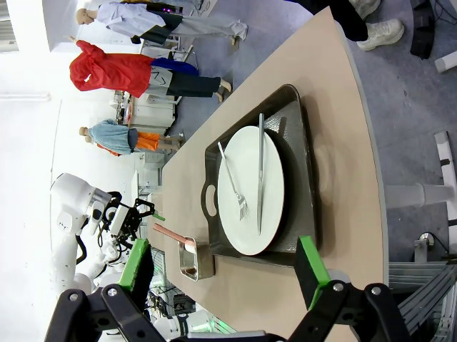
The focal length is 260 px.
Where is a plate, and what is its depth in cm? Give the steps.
Location: (251, 189)
Endpoints: (247, 254), (254, 127)
Span in pixels = √((254 − 247)² + (254 − 127)²) = 127 px
Physical span ≈ 25.4 cm
Distance from the camera = focal length × physical span ÷ span in pixels = 260 × 25.4 ÷ 127 = 52.0 cm
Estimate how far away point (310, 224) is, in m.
0.377
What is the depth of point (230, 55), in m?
2.509
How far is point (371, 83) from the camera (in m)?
1.117
